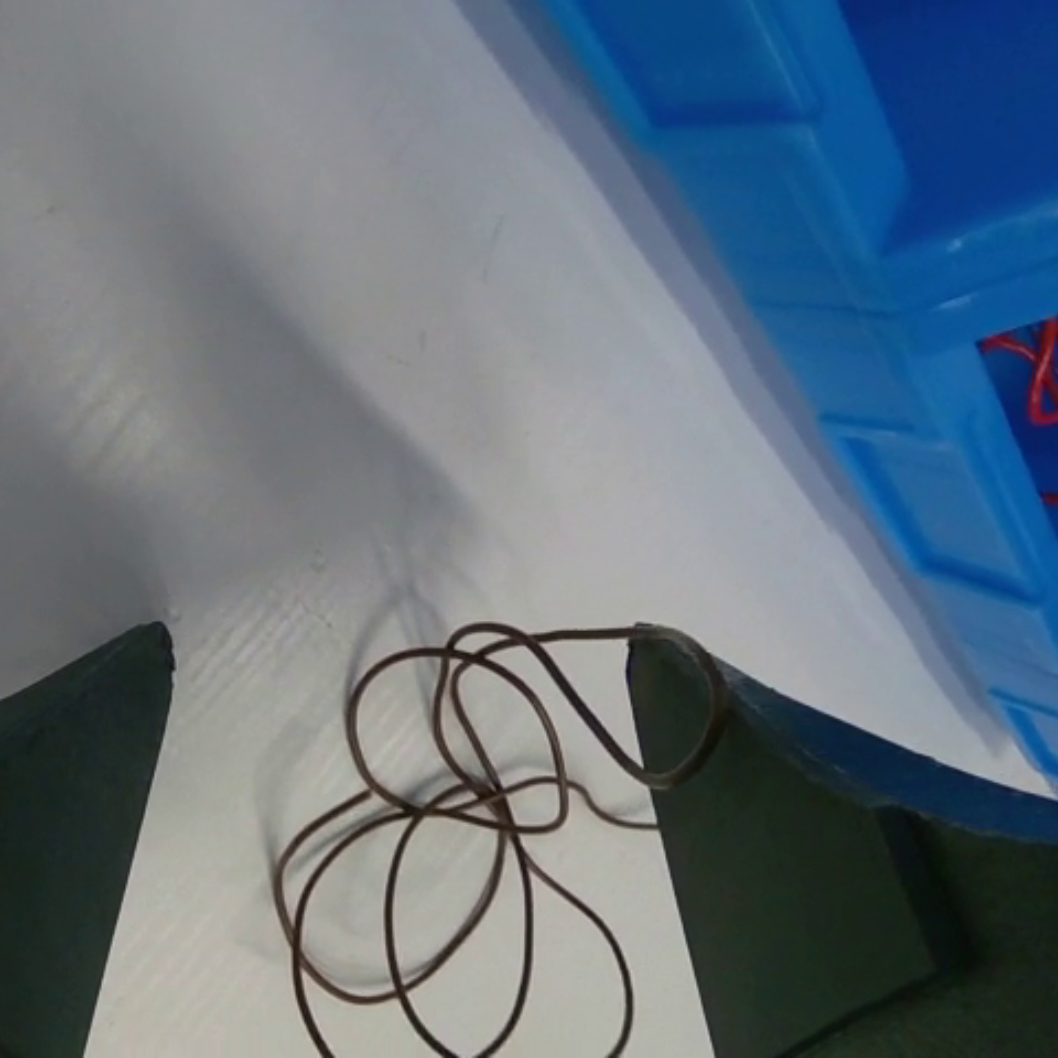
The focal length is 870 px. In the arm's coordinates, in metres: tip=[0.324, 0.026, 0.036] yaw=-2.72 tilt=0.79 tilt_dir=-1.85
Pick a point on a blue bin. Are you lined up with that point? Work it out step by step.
Blue bin: pixel (889, 164)
Spot straight below the gripper: (329, 598)
Gap right in the picture ≈ 0.065 m
Gap up in the picture ≈ 0.077 m
Picture right, in the arm's axes = (cos(yaw), sin(yaw)) = (cos(-2.72), sin(-2.72)) = (-0.912, -0.409)
Picture up, in the arm's axes = (-sin(yaw), cos(yaw)) = (0.409, -0.912)
Move = gap right × picture right + gap up × picture up = 0.065 × (-0.912, -0.409) + 0.077 × (0.409, -0.912) = (-0.028, -0.097) m
New position = tip + move = (0.324, 0.026) + (-0.028, -0.097) = (0.296, -0.071) m
Distance to move = √((-0.028)² + (-0.097)²) = 0.101 m
Lined up (within 0.02 m)? 0.101 ≥ 0.02, so no
